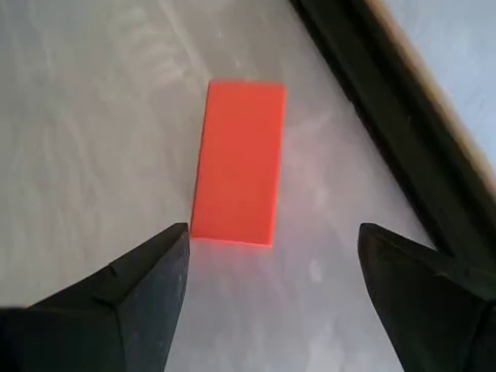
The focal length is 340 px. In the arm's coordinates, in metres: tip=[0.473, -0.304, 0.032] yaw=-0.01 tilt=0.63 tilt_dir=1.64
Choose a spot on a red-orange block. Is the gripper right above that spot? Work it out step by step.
Red-orange block: pixel (239, 163)
Where the gripper would land: (269, 244)
Offset right in the image ~ -0.010 m
Offset up in the image ~ 0.027 m
Image right, in the arm's axes = (cos(yaw), sin(yaw)) = (cos(-0.01), sin(-0.01)) = (1.000, -0.010)
Image up, in the arm's axes = (-sin(yaw), cos(yaw)) = (0.010, 1.000)
Move = offset right * image right + offset up * image up = -0.010 * (1.000, -0.010) + 0.027 * (0.010, 1.000) = (-0.010, 0.027) m
Goal = tip + move = (0.473, -0.304) + (-0.010, 0.027) = (0.463, -0.277) m
Length of the move = sqrt((-0.010)**2 + 0.027**2) = 0.029 m
Lined up (within 0.02 m)? 0.029 >= 0.02, so no
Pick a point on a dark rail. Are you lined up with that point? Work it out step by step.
Dark rail: pixel (394, 123)
Where the gripper would land: (269, 244)
Offset right in the image ~ 0.047 m
Offset up in the image ~ 0.043 m
Image right, in the arm's axes = (cos(yaw), sin(yaw)) = (cos(-0.01), sin(-0.01)) = (1.000, -0.010)
Image up, in the arm's axes = (-sin(yaw), cos(yaw)) = (0.010, 1.000)
Move = offset right * image right + offset up * image up = 0.047 * (1.000, -0.010) + 0.043 * (0.010, 1.000) = (0.047, 0.043) m
Goal = tip + move = (0.473, -0.304) + (0.047, 0.043) = (0.520, -0.261) m
Length of the move = sqrt(0.047**2 + 0.043**2) = 0.064 m
Lined up (within 0.02 m)? 0.064 >= 0.02, so no
